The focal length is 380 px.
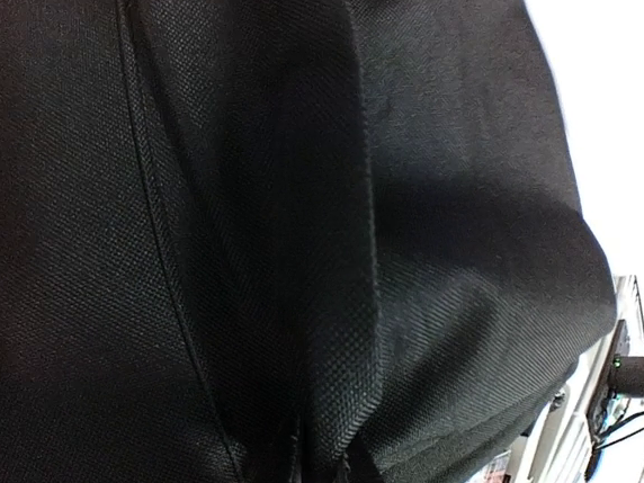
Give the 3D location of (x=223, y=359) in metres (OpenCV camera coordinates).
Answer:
(-0.028, 0.034, 0.105)

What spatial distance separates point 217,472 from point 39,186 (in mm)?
99

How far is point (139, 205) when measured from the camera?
0.331ft

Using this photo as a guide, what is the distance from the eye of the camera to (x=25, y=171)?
0.291 feet

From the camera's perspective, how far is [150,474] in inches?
3.73

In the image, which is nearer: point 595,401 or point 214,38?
point 214,38

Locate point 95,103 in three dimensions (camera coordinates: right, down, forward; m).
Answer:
(-0.067, -0.041, 0.095)

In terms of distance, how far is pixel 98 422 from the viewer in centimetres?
9.3

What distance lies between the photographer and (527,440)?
27.3 cm

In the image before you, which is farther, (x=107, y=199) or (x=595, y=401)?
(x=595, y=401)

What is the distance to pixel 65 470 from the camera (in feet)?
0.29

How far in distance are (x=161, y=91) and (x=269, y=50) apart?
0.04 meters

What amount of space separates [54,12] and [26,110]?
0.04m

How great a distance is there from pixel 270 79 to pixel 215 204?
0.134 feet

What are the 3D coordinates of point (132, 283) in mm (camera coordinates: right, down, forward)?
(-54, 12, 100)

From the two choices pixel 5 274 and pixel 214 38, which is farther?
pixel 214 38

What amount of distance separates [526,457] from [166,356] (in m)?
0.32

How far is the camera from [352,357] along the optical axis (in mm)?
86

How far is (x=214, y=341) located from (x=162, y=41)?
92mm

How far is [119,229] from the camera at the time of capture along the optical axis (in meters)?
0.10

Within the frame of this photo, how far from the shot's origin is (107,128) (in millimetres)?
97
